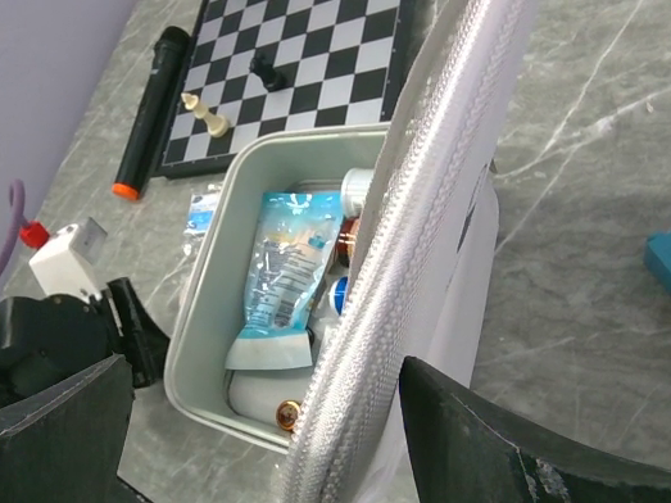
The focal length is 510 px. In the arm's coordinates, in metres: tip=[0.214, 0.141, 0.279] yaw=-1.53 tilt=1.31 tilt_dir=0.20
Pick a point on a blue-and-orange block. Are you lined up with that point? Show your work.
Blue-and-orange block: at (665, 247)
Where the gripper would land, going straight down: (480, 453)
Gap right in the image ≈ 0.134 m
Gap up in the image ≈ 0.113 m
Image right, in the arm's axes = (cos(yaw), sin(yaw)) = (cos(-1.53), sin(-1.53)) = (0.041, -0.999)
Image up, in the arm's axes = (-sin(yaw), cos(yaw)) = (0.999, 0.041)
Move = gap right × image right + gap up × image up = 0.134 × (0.041, -0.999) + 0.113 × (0.999, 0.041) = (0.118, -0.129) m
New position = tip + move = (0.214, 0.141) + (0.118, -0.129) = (0.332, 0.012) m
Distance to move = √(0.118² + (-0.129)²) = 0.175 m
Lined up (within 0.02 m)? 0.175 ≥ 0.02, so no
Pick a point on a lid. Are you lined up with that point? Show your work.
Lid: at (448, 118)
Where the gripper would land, going straight down: (480, 453)
Gap right in the image ≈ 0.067 m, ignoring height (the point only appears left of the landing spot because of the viewpoint)
Gap up in the image ≈ 0.039 m
Image right, in the arm's axes = (cos(yaw), sin(yaw)) = (cos(-1.53), sin(-1.53)) = (0.041, -0.999)
Image up, in the arm's axes = (-sin(yaw), cos(yaw)) = (0.999, 0.041)
Move = gap right × image right + gap up × image up = 0.067 × (0.041, -0.999) + 0.039 × (0.999, 0.041) = (0.042, -0.065) m
New position = tip + move = (0.214, 0.141) + (0.042, -0.065) = (0.256, 0.076) m
Distance to move = √(0.042² + (-0.065)²) = 0.077 m
Lined up (within 0.02 m)? 0.077 ≥ 0.02, so no
